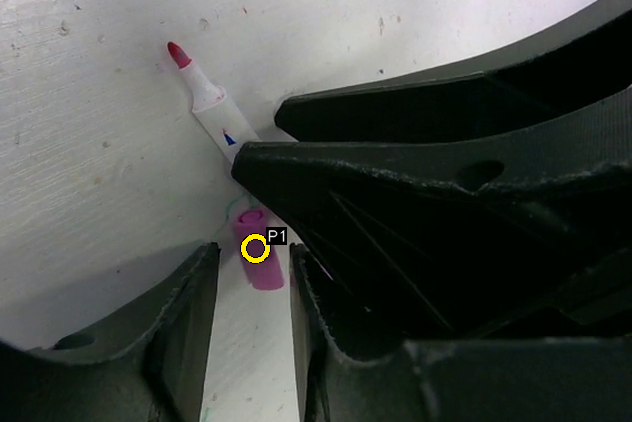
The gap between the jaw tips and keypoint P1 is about 1.0 cm.
